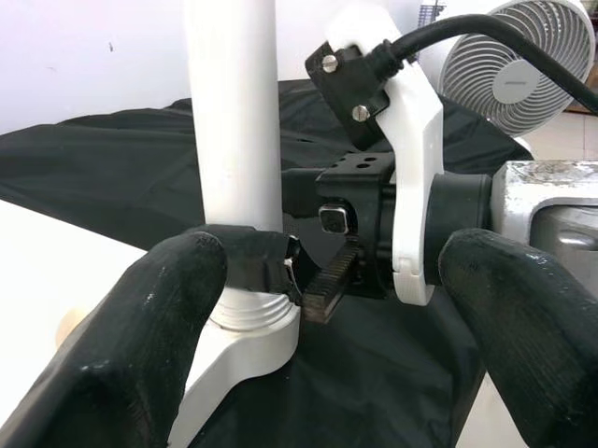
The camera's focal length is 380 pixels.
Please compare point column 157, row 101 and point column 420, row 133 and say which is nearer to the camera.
Looks like point column 420, row 133.
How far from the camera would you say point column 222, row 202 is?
Its depth is about 7.2 inches.
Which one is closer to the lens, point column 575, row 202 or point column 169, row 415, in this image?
Closer: point column 169, row 415
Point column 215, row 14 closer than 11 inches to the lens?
Yep.
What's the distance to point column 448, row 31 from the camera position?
Maybe 4.7 inches.
